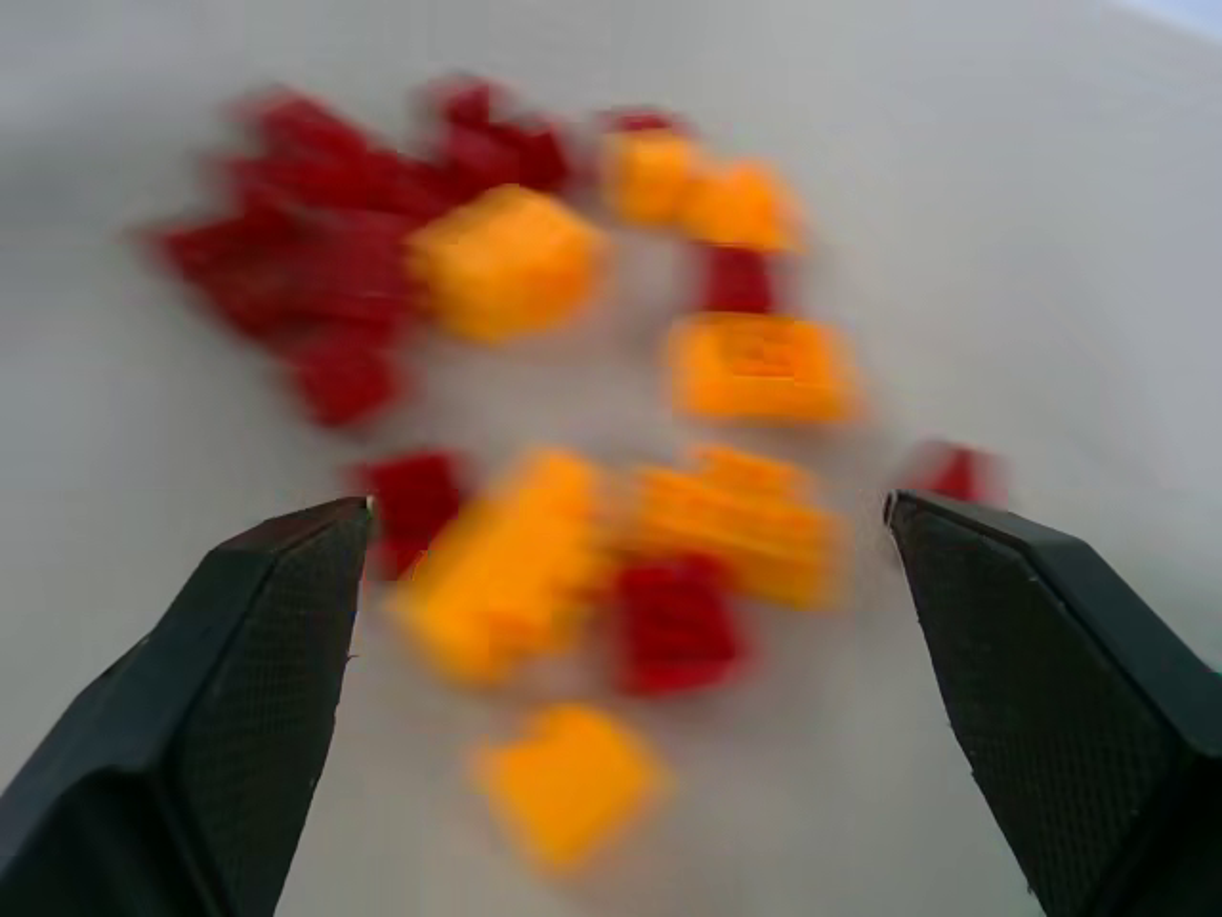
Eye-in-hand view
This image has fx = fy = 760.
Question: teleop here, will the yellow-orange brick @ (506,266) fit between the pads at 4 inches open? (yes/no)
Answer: Yes.

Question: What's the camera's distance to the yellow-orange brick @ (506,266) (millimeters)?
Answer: 229

